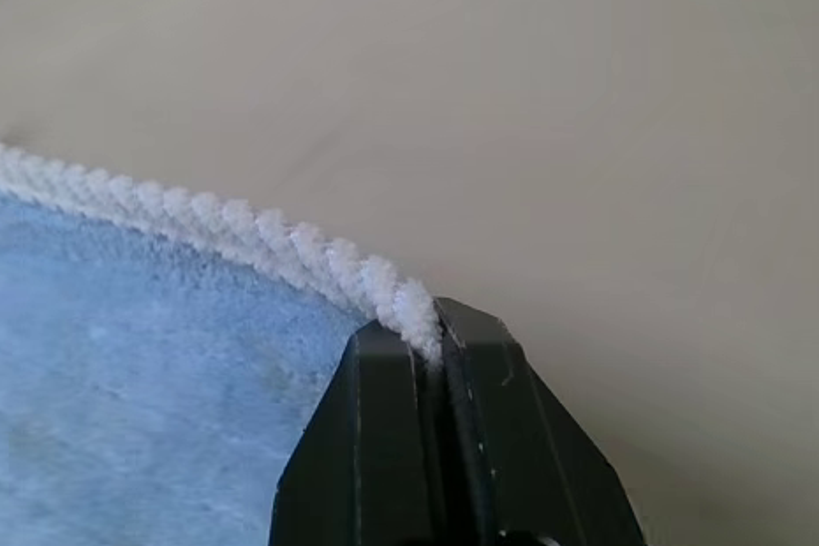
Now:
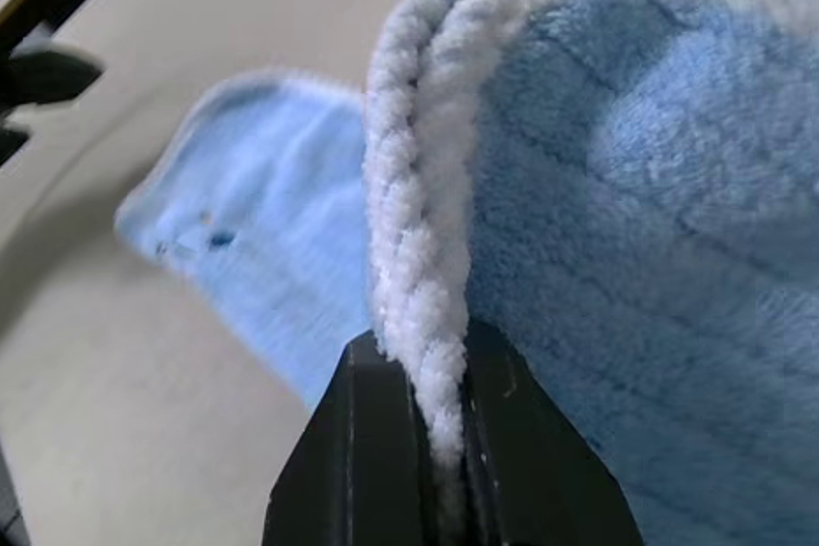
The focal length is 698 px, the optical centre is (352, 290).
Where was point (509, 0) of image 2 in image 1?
moved
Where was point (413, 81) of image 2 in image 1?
moved
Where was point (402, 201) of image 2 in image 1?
moved
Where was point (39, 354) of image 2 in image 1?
out of view
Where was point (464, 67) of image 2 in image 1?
moved
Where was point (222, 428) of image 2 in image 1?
out of view
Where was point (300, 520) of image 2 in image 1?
on the gripper
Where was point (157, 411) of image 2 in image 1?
out of view
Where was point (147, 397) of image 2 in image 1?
out of view
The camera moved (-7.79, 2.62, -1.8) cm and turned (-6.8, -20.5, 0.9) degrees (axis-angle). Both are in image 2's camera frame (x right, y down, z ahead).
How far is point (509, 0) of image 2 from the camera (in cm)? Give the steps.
In image 1: it moved, so can't triangulate
Depth ≈ 9.2 cm
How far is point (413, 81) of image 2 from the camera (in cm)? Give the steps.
In image 1: it moved, so can't triangulate
Depth ≈ 8.7 cm
